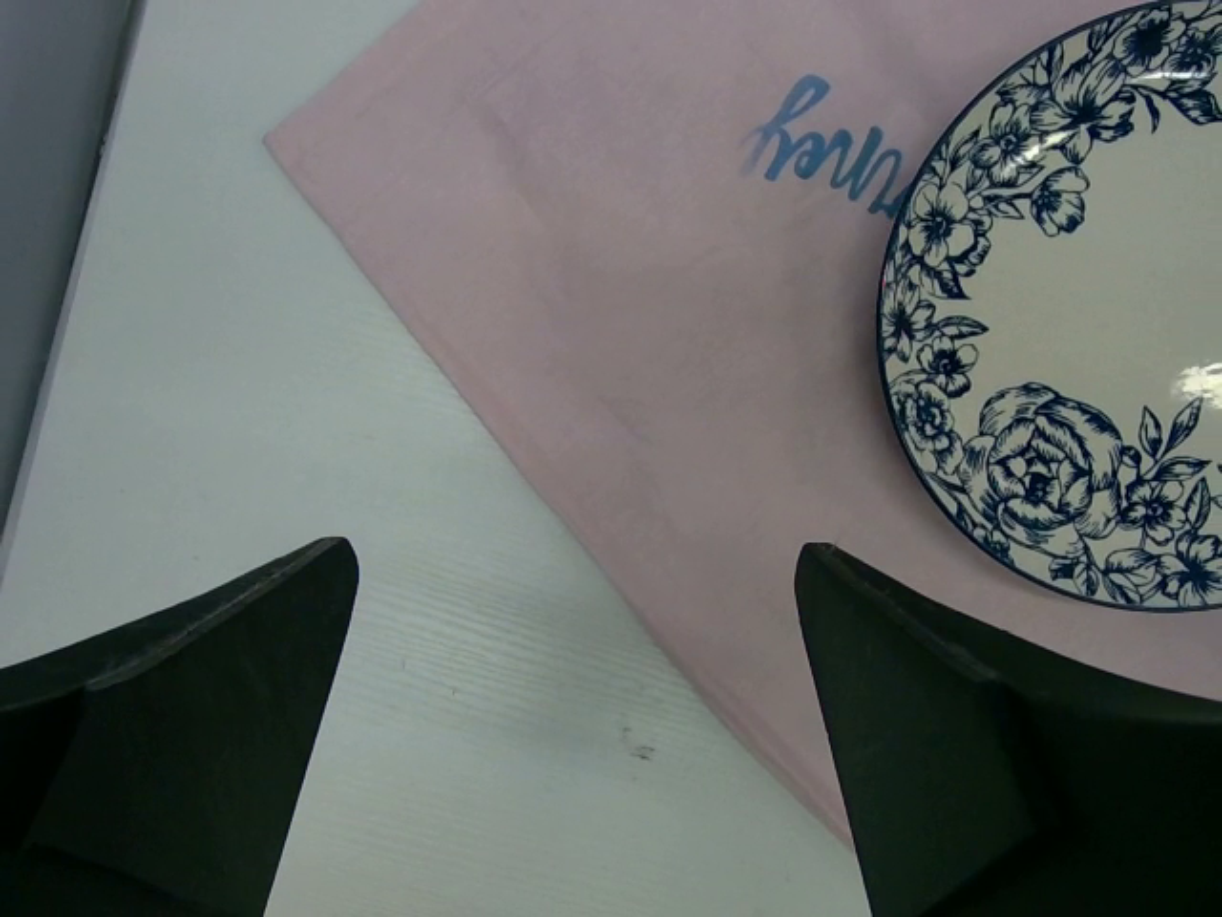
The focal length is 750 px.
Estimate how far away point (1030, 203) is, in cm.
29.7
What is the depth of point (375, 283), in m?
0.309
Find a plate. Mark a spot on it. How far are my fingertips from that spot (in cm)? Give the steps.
Where the fingertips would meet: at (575, 555), depth ≈ 14.9 cm
Plate: at (1051, 291), depth ≈ 30.0 cm
Forward = object depth - fingertip depth = 30.0 - 14.9 = 15.1 cm
Right of the fingertips ≈ 18.8 cm
Down from the fingertips ≈ -9.0 cm
Straight-line distance = √(forward² + right² + down²) = √(15.1² + 18.8² + (-9.0)²) = 25.7 cm
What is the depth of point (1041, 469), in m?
0.300
